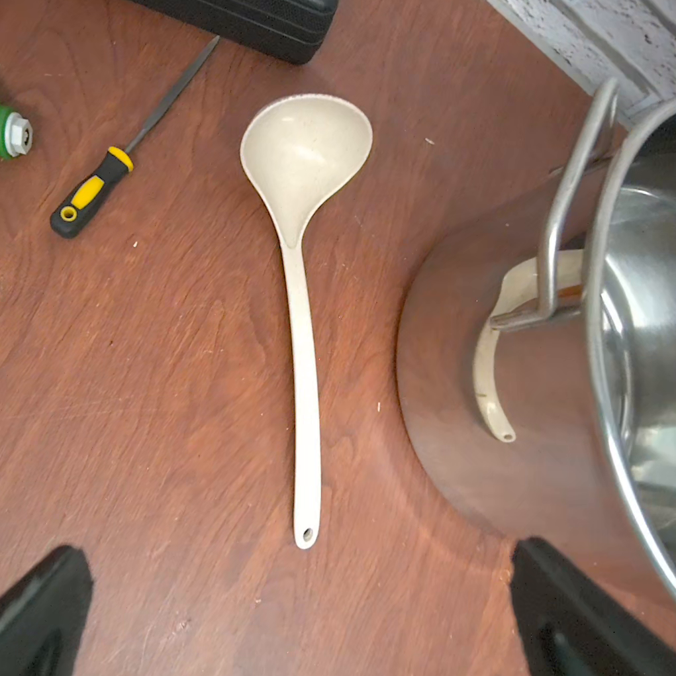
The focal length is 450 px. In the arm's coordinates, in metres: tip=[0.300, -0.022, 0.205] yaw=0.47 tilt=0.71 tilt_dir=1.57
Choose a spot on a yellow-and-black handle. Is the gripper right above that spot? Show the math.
Yellow-and-black handle: pixel (77, 210)
Where the gripper would land: (188, 435)
Error right in the image ≈ -0.071 m
Error up in the image ≈ 0.127 m
Image right, in the arm's axes = (cos(yaw), sin(yaw)) = (cos(0.47), sin(0.47)) = (0.892, 0.453)
Image up, in the arm's axes = (-sin(yaw), cos(yaw)) = (-0.453, 0.892)
Move = error right × image right + error up × image up = -0.071 × (0.892, 0.453) + 0.127 × (-0.453, 0.892) = (-0.121, 0.081) m
Goal = tip + move = (0.300, -0.022) + (-0.121, 0.081) = (0.179, 0.059) m
Distance to move = √((-0.121)² + 0.081²) = 0.146 m
Lined up (within 0.02 m)? 0.146 ≥ 0.02, so no
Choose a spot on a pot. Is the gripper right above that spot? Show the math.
Pot: pixel (664, 386)
Where the gripper would land: (188, 435)
Error right in the image ≈ 0.377 m
Error up in the image ≈ 0.026 m
Image right, in the arm's axes = (cos(yaw), sin(yaw)) = (cos(0.47), sin(0.47)) = (0.892, 0.453)
Image up, in the arm's axes = (-sin(yaw), cos(yaw)) = (-0.453, 0.892)
Move = error right × image right + error up × image up = 0.377 × (0.892, 0.453) + 0.026 × (-0.453, 0.892) = (0.325, 0.194) m
Goal = tip + move = (0.300, -0.022) + (0.325, 0.194) = (0.625, 0.172) m
Distance to move = √(0.325² + 0.194²) = 0.378 m
Lined up (within 0.02 m)? 0.378 ≥ 0.02, so no
